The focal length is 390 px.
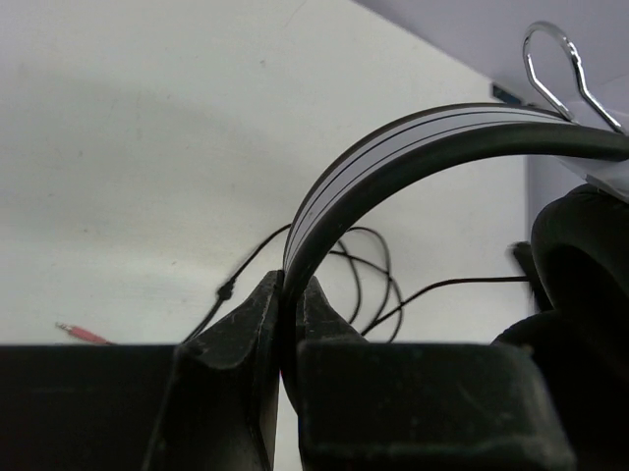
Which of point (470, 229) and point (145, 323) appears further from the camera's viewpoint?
point (470, 229)

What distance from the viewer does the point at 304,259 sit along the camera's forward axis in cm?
11.3

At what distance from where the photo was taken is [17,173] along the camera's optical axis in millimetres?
373

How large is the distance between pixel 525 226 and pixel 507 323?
8.00 inches

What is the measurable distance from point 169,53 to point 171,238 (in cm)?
22.3

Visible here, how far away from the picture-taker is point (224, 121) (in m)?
0.482

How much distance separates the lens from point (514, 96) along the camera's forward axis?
806 millimetres

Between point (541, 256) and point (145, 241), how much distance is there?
380 mm

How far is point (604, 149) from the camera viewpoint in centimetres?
10.3

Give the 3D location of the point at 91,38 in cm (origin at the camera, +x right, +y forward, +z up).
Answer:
(-23.6, 41.8, 22.0)

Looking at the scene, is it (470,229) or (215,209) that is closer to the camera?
(215,209)

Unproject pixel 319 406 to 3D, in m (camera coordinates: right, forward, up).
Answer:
(0.001, 0.031, -0.014)

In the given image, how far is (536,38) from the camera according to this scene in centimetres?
66.0

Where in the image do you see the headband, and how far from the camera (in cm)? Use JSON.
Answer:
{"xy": [393, 147], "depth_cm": 11.4}

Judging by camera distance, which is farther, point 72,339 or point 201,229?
point 201,229

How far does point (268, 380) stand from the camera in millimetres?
91

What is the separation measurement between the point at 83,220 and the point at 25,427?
1.389ft

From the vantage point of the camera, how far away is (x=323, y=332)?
8.7 centimetres
